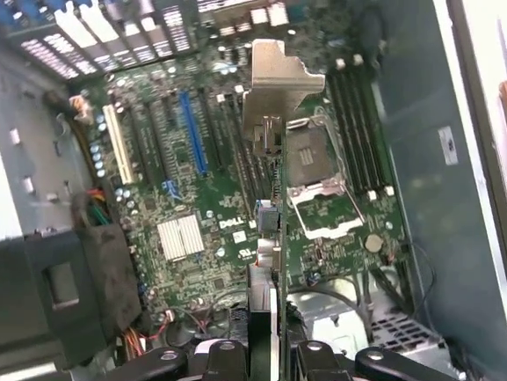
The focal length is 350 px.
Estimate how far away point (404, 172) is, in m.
0.368
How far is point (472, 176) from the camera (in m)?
0.251
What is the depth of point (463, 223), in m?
0.280
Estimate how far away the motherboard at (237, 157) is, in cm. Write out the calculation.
Physical size ≈ 30.6 cm
Opposite edges: (112, 185), (379, 127)
Size in pixels = √((379 - 112)² + (185 - 127)²) = 273 px
Distance from the camera = focal length × physical size / size in pixels = 350 × 30.6 / 273 = 39.2 cm
